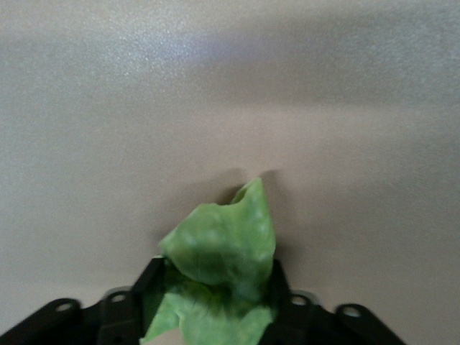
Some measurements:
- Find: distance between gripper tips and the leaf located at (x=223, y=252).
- The leaf located at (x=223, y=252) is 49 mm away.
